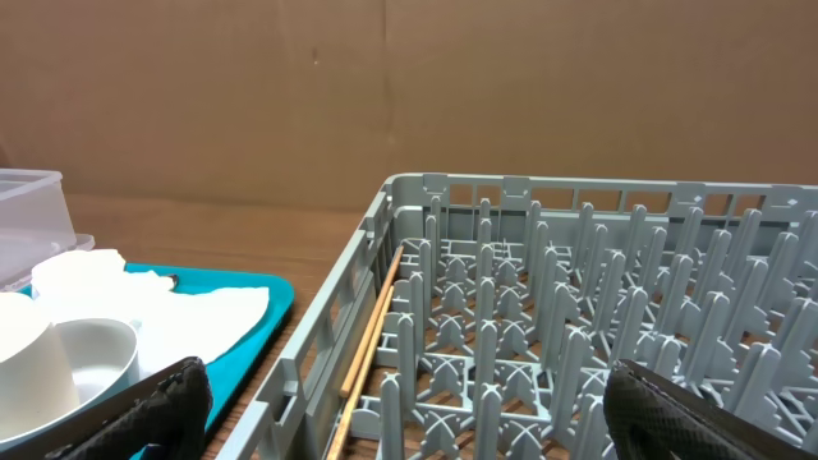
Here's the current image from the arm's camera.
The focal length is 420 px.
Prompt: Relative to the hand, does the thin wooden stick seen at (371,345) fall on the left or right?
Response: Left for the thin wooden stick seen at (371,345).

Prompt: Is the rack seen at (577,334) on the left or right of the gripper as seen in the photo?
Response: Right for the rack seen at (577,334).

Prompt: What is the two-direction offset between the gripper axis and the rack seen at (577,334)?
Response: Shift 4.1 inches right and 3.7 inches down.

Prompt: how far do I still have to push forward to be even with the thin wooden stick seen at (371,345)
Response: Approx. 7.9 inches.

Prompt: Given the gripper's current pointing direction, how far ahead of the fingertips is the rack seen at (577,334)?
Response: It's 5.2 inches.

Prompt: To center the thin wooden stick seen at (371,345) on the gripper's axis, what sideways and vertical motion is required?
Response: Go 1.2 inches left and 6.3 inches down.

